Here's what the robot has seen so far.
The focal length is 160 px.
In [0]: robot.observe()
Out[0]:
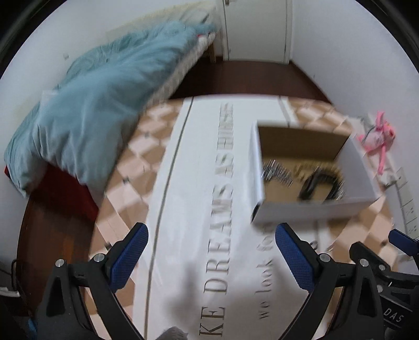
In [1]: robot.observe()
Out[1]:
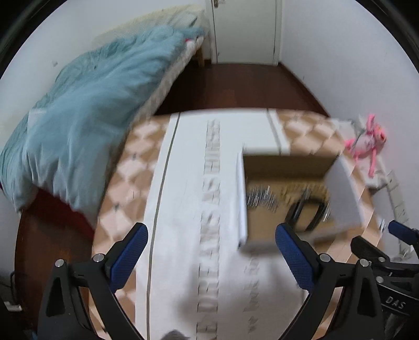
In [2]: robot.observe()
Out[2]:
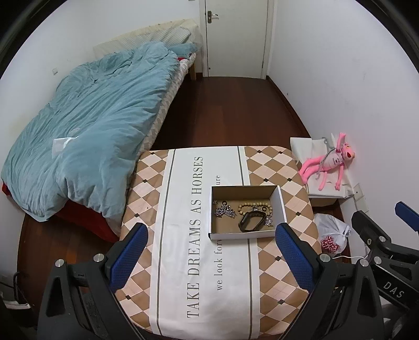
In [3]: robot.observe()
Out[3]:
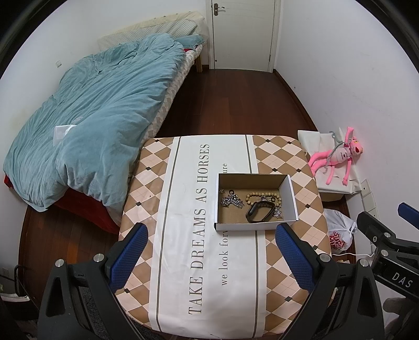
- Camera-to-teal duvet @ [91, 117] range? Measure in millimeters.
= 383
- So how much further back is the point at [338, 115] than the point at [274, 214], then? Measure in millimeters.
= 392
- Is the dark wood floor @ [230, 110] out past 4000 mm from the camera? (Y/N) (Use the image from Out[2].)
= N
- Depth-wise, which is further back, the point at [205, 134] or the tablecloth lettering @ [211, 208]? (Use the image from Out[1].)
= point at [205, 134]
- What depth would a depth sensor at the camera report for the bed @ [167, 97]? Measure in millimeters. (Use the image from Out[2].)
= 850
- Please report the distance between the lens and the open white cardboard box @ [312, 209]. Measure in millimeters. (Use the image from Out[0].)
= 149
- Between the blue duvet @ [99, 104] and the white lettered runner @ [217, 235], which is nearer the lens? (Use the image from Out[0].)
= white lettered runner
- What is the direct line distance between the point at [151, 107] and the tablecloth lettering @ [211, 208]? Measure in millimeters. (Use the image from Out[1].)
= 420
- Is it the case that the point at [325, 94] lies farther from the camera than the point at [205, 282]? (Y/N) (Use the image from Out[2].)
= Y
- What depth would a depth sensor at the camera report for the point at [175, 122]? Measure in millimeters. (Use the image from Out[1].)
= 375
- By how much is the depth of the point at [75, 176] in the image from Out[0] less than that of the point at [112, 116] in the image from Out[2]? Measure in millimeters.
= 248
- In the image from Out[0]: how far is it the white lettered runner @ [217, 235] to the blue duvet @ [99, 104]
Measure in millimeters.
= 320
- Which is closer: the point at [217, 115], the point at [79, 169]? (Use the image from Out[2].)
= point at [79, 169]
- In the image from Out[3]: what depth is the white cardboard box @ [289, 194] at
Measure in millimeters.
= 347
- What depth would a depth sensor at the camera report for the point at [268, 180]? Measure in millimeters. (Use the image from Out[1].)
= 264
